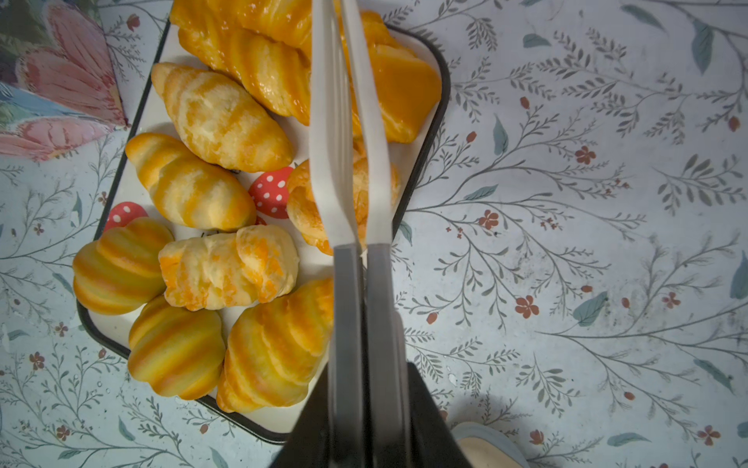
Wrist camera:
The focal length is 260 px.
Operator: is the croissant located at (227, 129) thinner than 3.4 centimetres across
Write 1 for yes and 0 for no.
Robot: 0
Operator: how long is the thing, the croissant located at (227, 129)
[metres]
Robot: 0.128 metres
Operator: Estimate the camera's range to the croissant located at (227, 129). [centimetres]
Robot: 21.0 centimetres
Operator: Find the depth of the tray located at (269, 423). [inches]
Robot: 9.5 inches
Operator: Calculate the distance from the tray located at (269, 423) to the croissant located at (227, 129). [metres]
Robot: 0.245 metres
